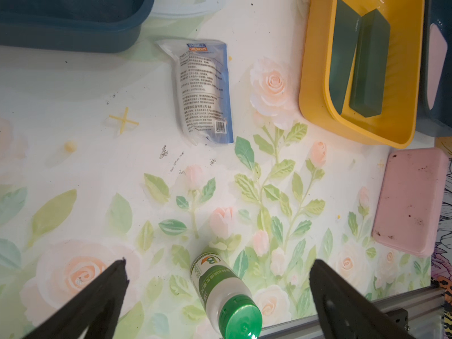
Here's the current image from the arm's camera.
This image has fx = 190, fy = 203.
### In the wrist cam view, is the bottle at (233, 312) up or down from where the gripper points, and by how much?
10.2 centimetres down

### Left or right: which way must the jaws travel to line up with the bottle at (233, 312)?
Right

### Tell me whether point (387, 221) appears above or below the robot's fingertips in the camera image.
Above

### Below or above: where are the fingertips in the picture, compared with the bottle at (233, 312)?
Above

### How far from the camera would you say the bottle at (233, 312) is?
Roughly 17.3 centimetres

